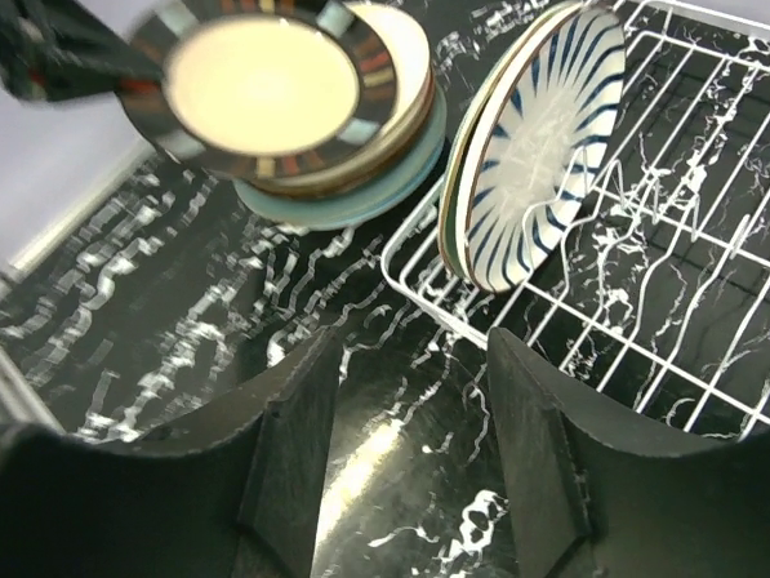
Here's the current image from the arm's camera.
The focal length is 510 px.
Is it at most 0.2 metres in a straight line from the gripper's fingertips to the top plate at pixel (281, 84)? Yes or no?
No.
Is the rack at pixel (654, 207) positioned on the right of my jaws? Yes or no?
Yes.
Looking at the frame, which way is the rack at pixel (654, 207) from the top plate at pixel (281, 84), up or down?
down
